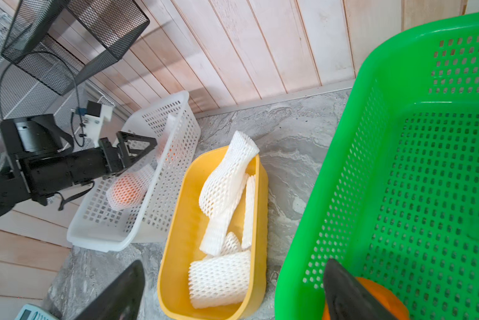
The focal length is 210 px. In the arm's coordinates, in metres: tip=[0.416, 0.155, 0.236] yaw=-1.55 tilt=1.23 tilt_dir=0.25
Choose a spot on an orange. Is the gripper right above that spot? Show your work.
Orange: at (395, 305)
Going straight down, the gripper lands at: (339, 314)
Error right in the picture: about 0.057 m
Error up in the picture: about 0.000 m
Picture right, in the arm's axes = (cos(yaw), sin(yaw)) = (cos(-1.55), sin(-1.55)) = (0.021, -1.000)
Picture up, in the arm's axes = (-sin(yaw), cos(yaw)) = (1.000, 0.021)
Move = error right * picture right + error up * picture up = 0.057 * (0.021, -1.000) + 0.000 * (1.000, 0.021) = (0.001, -0.057) m
Target = tip + move = (0.416, 0.155) + (0.001, -0.057) = (0.417, 0.098) m
Distance to move = sqrt(0.001^2 + (-0.057)^2) = 0.057 m
Lined up (within 0.02 m)? 0.057 >= 0.02, so no
